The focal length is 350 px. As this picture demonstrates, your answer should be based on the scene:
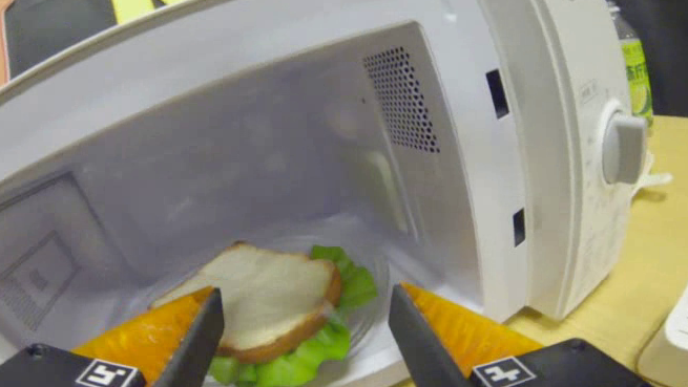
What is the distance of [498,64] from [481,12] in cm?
2.9

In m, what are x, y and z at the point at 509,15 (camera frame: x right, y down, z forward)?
(0.077, -0.084, 0.115)

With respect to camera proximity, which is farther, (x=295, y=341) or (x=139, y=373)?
(x=295, y=341)

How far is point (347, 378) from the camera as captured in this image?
0.570 ft

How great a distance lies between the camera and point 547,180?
149mm

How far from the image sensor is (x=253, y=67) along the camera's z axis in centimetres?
10.1

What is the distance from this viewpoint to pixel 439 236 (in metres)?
0.200

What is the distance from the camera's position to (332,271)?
0.219 meters

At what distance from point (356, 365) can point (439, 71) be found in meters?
0.184

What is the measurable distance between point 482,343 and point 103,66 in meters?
0.165

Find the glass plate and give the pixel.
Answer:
(354, 349)

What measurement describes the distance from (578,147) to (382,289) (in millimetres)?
161

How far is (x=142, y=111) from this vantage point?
3.62 inches

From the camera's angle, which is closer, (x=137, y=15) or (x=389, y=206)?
(x=389, y=206)

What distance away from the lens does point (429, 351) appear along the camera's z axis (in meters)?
0.100

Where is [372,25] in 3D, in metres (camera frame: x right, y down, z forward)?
(0.013, -0.069, 0.110)

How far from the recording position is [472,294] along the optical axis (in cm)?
19.0

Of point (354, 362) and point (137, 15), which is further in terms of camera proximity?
point (137, 15)
